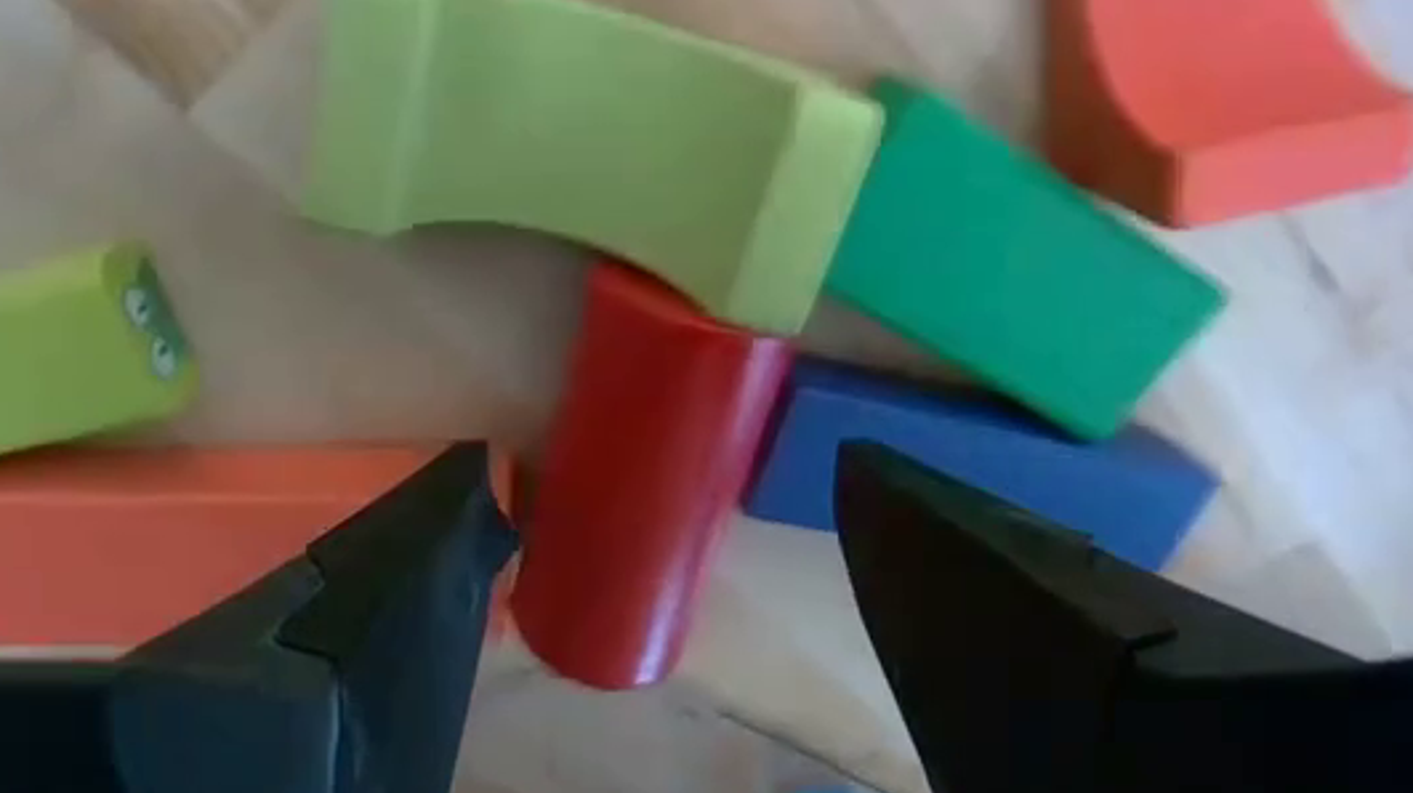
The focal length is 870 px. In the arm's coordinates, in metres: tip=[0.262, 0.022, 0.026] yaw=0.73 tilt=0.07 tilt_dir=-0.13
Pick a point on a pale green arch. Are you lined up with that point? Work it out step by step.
Pale green arch: at (570, 129)
Going straight down, the gripper lands at: (675, 457)
Gap right in the image ~ -0.014 m
Gap up in the image ~ 0.042 m
Image right, in the arm's axes = (cos(yaw), sin(yaw)) = (cos(0.73), sin(0.73)) = (0.745, 0.667)
Image up, in the arm's axes = (-sin(yaw), cos(yaw)) = (-0.667, 0.745)
Move = gap right * image right + gap up * image up = -0.014 * (0.745, 0.667) + 0.042 * (-0.667, 0.745) = (-0.038, 0.022) m
New position = tip + move = (0.262, 0.022) + (-0.038, 0.022) = (0.224, 0.044) m
Length of the move = sqrt((-0.038)**2 + 0.022**2) = 0.044 m
Lined up (within 0.02 m)? 0.044 >= 0.02, so no
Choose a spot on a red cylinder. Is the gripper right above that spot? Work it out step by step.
Red cylinder: at (645, 469)
Going straight down, the gripper lands at: (675, 457)
Gap right in the image ~ -0.003 m
Gap up in the image ~ -0.002 m
Image right, in the arm's axes = (cos(yaw), sin(yaw)) = (cos(0.73), sin(0.73)) = (0.745, 0.667)
Image up, in the arm's axes = (-sin(yaw), cos(yaw)) = (-0.667, 0.745)
Move = gap right * image right + gap up * image up = -0.003 * (0.745, 0.667) + (-0.002) * (-0.667, 0.745) = (-0.001, -0.003) m
New position = tip + move = (0.262, 0.022) + (-0.001, -0.003) = (0.261, 0.019) m
Length of the move = sqrt((-0.001)**2 + (-0.003)**2) = 0.003 m
Lined up (within 0.02 m)? 0.003 < 0.02, so yes
